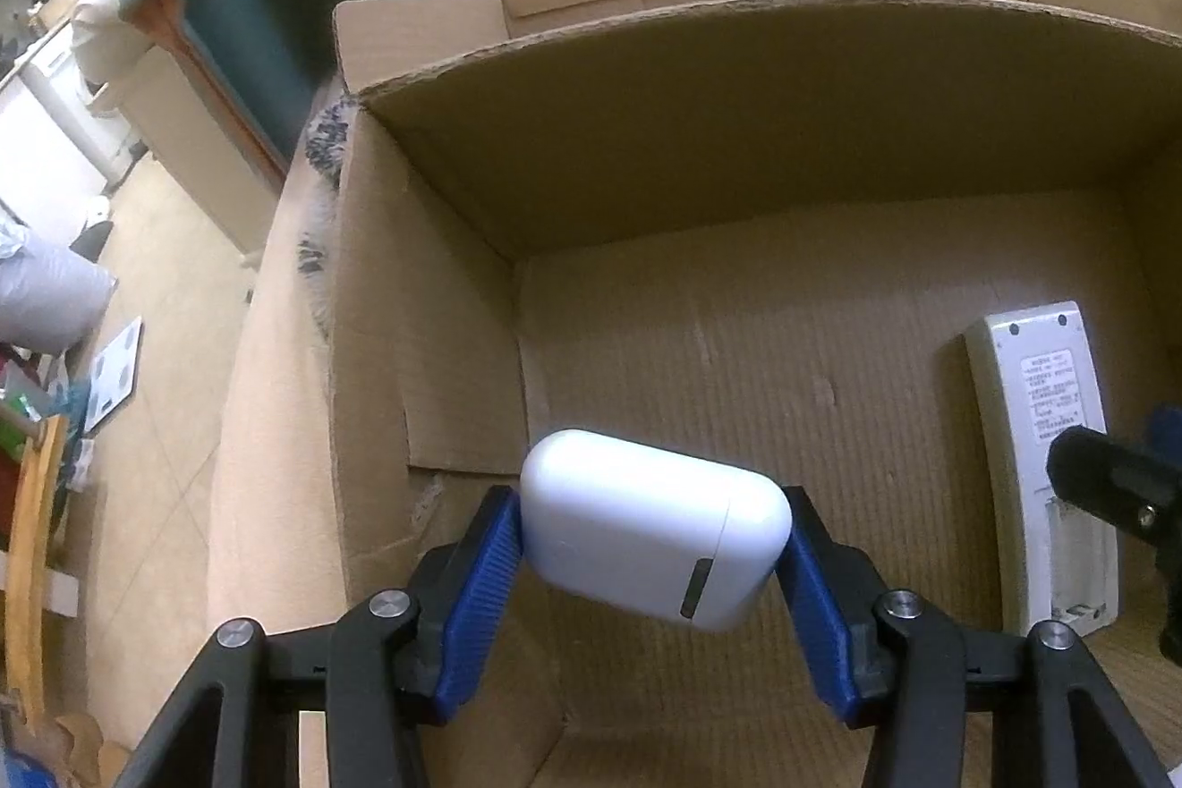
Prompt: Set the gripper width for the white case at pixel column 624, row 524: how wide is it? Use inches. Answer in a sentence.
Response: The estimated width of the white case at pixel column 624, row 524 is 2.0 in.

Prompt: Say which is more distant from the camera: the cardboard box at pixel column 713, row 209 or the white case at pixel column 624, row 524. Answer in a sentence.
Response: Ranking the cardboard box at pixel column 713, row 209 and the white case at pixel column 624, row 524 by depth, the farther comes out as the cardboard box.

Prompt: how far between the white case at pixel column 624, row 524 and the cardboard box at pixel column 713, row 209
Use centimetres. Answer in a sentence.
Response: Going straight from the white case at pixel column 624, row 524 to the cardboard box at pixel column 713, row 209 covers 11.9 cm.

